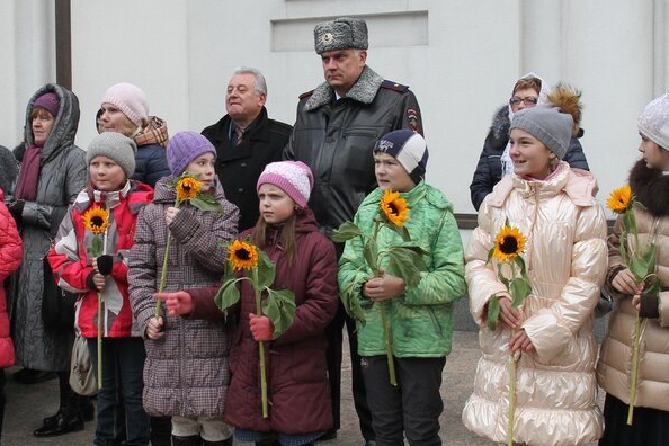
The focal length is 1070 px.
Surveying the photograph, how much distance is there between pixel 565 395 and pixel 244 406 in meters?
1.36

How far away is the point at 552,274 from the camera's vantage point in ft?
13.4

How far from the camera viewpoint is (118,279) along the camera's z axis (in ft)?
16.9

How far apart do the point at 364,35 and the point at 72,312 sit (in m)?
2.23

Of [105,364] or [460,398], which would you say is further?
[460,398]

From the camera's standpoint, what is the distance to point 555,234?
161 inches

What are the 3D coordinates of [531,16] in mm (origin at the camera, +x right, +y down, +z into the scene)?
(1662, -1752, 9113)

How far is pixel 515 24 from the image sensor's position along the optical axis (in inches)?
354

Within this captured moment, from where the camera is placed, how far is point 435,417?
4461 mm

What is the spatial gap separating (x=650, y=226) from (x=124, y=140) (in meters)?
2.58

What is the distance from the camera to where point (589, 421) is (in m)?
4.03

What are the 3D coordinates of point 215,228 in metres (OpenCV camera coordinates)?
(-0.53, 0.02, 4.78)

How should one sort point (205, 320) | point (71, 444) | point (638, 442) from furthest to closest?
point (71, 444) > point (205, 320) > point (638, 442)

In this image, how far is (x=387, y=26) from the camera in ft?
31.1

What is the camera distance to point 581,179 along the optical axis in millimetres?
4175

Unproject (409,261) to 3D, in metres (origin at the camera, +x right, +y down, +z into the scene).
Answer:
(0.30, 0.16, 4.28)

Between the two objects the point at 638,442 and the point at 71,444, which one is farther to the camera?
the point at 71,444

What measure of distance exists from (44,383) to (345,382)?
2.19m

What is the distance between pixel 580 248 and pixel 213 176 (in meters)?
1.80

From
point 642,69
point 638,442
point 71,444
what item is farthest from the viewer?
point 642,69

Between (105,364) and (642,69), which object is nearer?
(105,364)

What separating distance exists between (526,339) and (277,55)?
6345 mm

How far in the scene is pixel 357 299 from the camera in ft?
14.4
